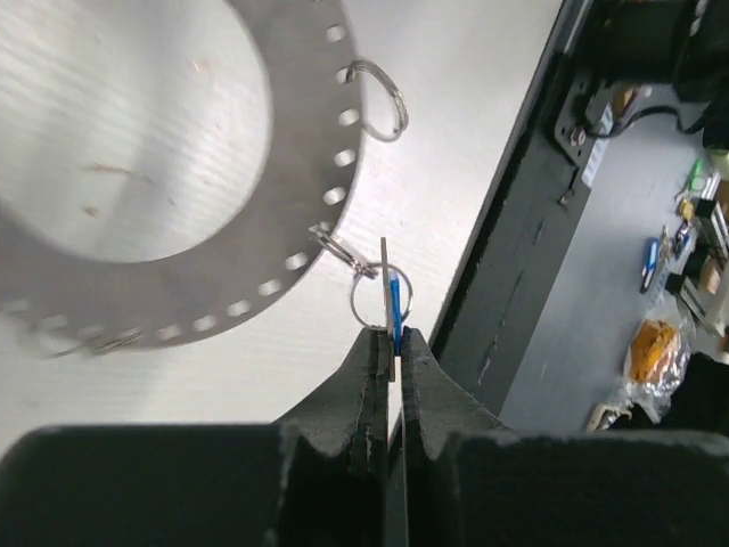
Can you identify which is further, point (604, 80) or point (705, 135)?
point (705, 135)

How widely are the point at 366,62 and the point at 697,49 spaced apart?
251 millimetres

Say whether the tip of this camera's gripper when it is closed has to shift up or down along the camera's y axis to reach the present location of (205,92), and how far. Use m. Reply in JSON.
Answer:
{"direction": "up", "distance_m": 0.094}

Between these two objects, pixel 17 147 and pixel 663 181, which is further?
pixel 663 181

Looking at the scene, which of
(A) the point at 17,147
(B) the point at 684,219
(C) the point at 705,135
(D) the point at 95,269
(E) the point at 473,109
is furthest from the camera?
(B) the point at 684,219

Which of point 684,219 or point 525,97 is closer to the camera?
point 525,97

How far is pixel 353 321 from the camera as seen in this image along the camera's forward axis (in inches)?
11.92

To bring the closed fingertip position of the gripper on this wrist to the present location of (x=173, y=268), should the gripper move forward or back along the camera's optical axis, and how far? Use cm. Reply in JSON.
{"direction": "forward", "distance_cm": 7.0}

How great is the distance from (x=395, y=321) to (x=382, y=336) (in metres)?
0.014

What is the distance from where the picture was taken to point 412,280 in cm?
32.9

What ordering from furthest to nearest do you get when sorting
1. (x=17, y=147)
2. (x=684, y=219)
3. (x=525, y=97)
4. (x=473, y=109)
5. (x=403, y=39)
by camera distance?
(x=684, y=219) → (x=525, y=97) → (x=473, y=109) → (x=403, y=39) → (x=17, y=147)

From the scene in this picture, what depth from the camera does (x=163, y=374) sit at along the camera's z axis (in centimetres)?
23.2

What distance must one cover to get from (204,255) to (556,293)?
0.370m

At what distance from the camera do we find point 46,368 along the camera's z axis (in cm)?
19.9

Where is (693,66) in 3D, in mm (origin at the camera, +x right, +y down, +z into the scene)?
(240, -151, 341)

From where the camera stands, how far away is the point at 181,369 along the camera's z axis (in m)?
0.238

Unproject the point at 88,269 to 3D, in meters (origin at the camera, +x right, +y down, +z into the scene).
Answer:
(-0.107, -0.001, 0.199)

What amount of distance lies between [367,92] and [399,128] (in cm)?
2.7

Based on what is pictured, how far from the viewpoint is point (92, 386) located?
8.39 inches

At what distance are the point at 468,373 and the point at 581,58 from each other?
274 millimetres

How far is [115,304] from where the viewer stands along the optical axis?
0.206m

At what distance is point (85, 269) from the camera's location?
19.9 cm

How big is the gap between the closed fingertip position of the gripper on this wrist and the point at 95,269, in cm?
12.8

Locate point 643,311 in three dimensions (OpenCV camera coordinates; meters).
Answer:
(0.410, 0.056, 0.694)

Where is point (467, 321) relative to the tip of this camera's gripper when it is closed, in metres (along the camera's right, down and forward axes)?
(0.073, 0.019, 0.244)

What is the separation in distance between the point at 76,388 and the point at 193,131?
11.5 cm

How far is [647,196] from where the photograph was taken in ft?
1.891
